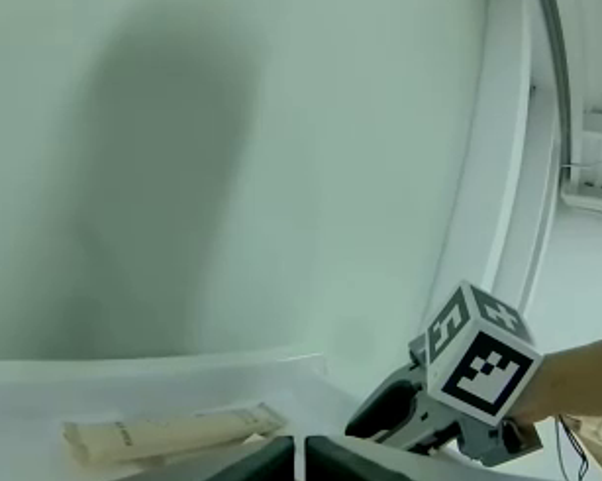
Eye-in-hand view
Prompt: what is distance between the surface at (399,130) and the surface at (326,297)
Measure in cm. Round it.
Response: My estimate is 47 cm.

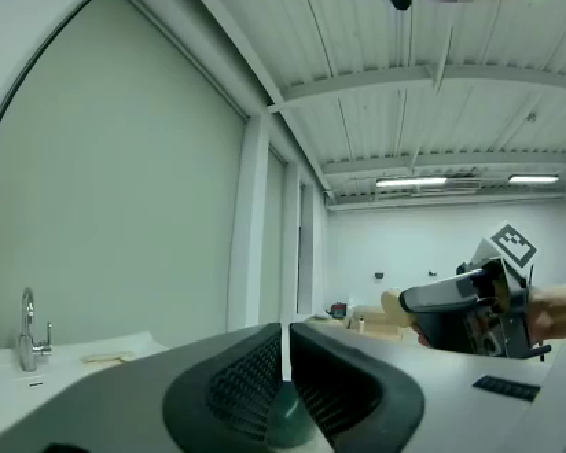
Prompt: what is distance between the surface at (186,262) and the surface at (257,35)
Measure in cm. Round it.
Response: My estimate is 183 cm.

